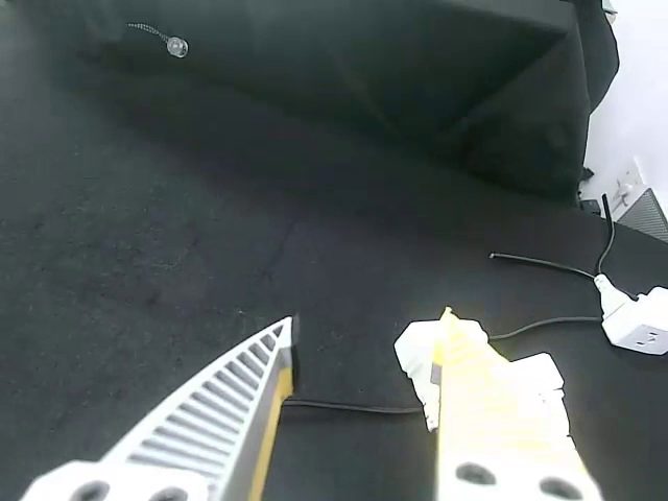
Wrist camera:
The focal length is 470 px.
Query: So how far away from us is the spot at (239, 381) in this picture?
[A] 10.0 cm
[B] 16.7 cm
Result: A
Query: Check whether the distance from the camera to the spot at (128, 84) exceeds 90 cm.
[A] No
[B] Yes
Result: A
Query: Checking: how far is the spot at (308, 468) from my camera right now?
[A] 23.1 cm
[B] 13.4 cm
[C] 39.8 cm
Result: A
